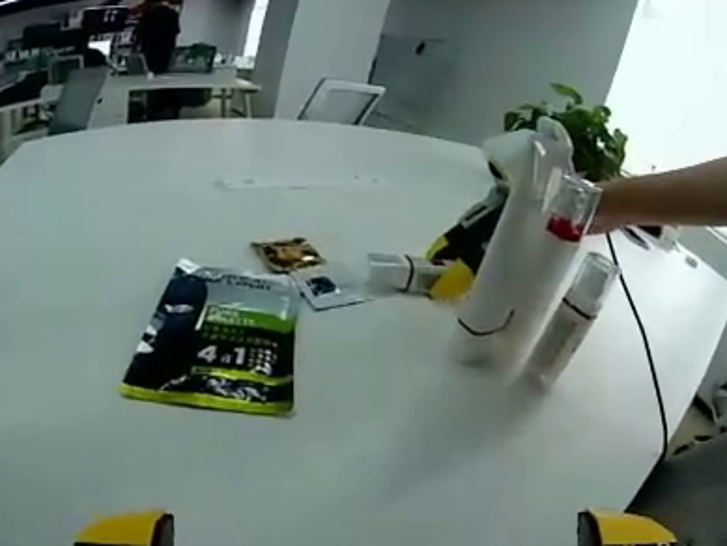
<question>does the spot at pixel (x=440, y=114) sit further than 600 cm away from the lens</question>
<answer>No</answer>
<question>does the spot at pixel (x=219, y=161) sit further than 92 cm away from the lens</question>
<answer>No</answer>
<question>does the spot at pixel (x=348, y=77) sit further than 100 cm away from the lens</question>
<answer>Yes</answer>
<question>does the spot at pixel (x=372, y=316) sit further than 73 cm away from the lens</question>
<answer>No</answer>
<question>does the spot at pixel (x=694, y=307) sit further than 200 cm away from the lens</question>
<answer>No</answer>
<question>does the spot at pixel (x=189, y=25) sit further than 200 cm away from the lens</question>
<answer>Yes</answer>
